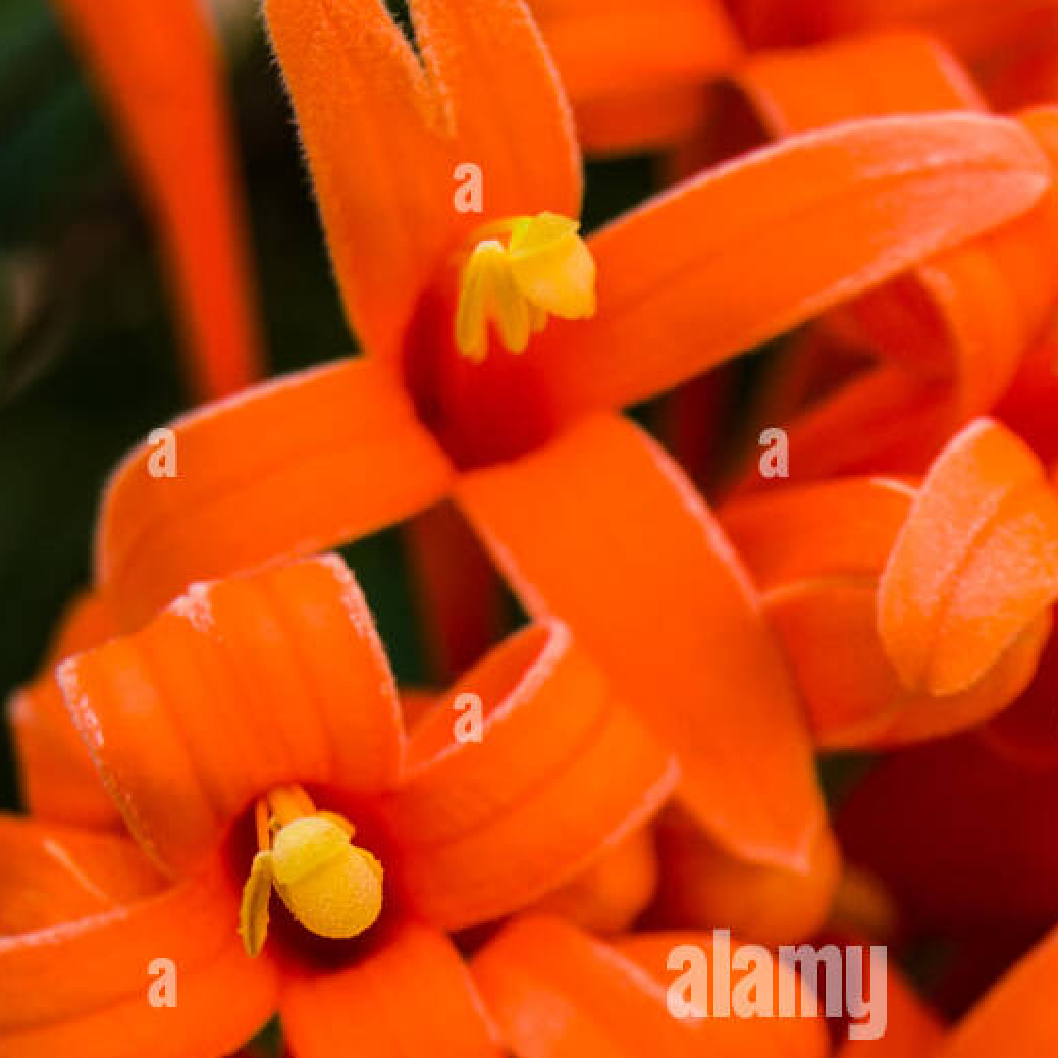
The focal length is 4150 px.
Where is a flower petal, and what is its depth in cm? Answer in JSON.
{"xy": [785, 245], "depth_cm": 17.0}
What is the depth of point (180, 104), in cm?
21.2
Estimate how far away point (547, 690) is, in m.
0.164
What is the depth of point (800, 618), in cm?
17.0
